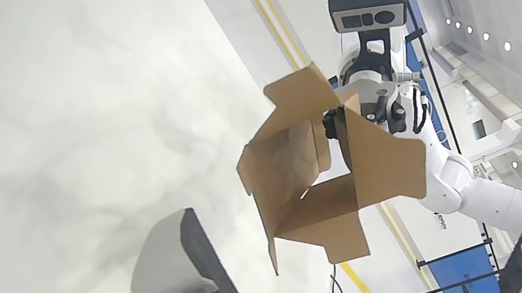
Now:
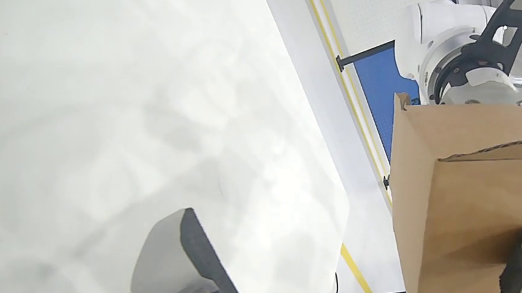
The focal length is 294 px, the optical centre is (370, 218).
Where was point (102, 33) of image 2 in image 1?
[102, 92]
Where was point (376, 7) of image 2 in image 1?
hidden
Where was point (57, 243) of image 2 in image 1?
[89, 251]
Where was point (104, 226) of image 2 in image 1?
[123, 238]
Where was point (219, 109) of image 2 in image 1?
[203, 141]
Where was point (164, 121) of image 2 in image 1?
[159, 154]
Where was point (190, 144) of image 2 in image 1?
[182, 171]
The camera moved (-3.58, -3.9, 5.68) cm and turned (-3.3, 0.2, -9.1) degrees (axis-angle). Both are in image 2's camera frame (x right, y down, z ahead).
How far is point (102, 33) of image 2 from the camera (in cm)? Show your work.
In image 1: (102, 92)
Lens distortion: too large to triangulate
Depth ≈ 22.0 cm
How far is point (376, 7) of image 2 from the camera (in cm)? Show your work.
In image 1: hidden, so can't triangulate
Depth ≈ 249.2 cm
